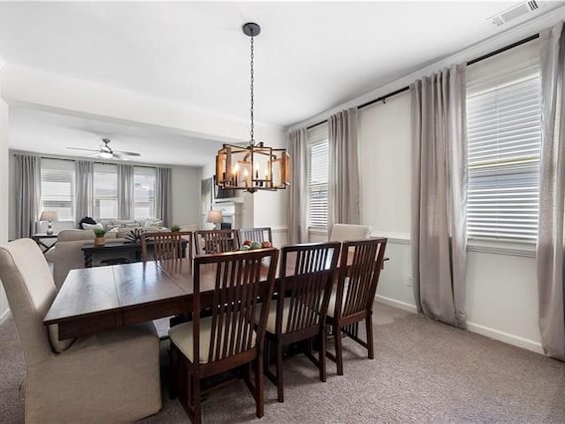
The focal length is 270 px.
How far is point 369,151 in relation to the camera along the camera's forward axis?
11.7 feet

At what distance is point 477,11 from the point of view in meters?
2.14

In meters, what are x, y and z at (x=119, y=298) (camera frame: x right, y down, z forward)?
(-0.86, 0.45, 1.36)

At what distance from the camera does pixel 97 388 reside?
137 centimetres

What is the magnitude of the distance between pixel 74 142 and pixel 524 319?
7609mm

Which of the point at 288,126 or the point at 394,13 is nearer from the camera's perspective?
the point at 394,13

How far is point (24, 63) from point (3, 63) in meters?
0.19

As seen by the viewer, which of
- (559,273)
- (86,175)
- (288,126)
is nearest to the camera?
(559,273)

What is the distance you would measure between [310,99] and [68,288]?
339cm

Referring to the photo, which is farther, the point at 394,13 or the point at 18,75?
the point at 18,75

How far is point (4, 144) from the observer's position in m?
2.69

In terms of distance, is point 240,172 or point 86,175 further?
point 86,175

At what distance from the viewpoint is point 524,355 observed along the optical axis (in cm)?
223

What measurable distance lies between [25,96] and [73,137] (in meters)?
2.87

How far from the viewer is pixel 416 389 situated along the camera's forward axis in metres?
1.78

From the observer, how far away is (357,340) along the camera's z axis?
7.31 feet

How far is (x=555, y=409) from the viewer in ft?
5.38

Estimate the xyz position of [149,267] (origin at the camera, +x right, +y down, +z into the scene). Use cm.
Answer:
(-107, 44, 209)

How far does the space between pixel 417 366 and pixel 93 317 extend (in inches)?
85.2

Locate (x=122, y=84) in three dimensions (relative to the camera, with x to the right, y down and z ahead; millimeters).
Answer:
(-1898, -1514, 3068)

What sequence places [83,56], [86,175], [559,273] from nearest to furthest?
[559,273]
[83,56]
[86,175]

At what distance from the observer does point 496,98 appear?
2528mm

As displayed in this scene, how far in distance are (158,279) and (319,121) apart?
3.42 meters
